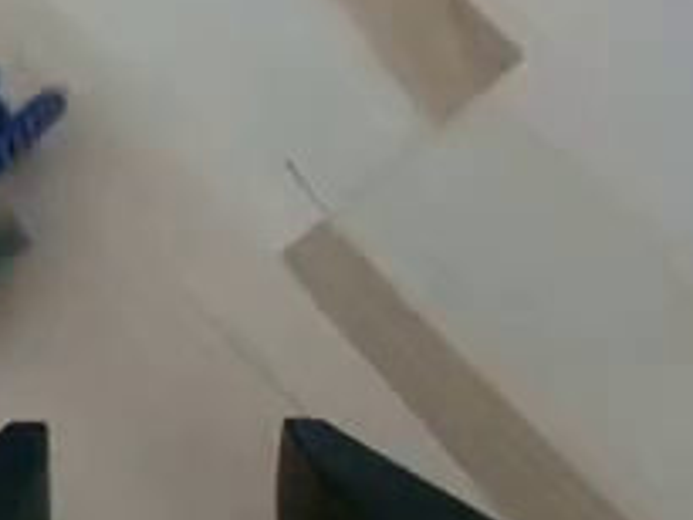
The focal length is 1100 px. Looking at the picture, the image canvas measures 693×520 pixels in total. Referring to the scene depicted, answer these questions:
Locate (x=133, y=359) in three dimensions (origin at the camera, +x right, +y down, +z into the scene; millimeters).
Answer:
(-30, 14, 151)

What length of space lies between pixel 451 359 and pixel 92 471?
5.1 cm

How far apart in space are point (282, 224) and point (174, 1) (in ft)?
0.124

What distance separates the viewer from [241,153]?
6.23 inches

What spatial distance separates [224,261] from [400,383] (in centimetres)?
2.9

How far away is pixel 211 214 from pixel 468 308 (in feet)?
0.122

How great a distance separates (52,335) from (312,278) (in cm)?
3.7

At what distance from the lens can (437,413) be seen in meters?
0.153

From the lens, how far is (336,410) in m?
0.152

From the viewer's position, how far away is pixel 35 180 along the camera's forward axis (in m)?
0.155

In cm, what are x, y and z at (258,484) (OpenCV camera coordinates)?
(-1.2, 3.0, 14.9)

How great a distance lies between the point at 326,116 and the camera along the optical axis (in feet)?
0.527

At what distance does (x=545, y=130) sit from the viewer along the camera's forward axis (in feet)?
0.535

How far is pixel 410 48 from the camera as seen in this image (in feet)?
0.538

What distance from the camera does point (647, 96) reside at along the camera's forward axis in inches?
6.51

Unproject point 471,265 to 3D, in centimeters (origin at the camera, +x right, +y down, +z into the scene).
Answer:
(1.6, 0.1, 15.8)

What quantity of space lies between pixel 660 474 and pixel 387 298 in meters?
0.041

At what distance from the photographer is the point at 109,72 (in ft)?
0.522
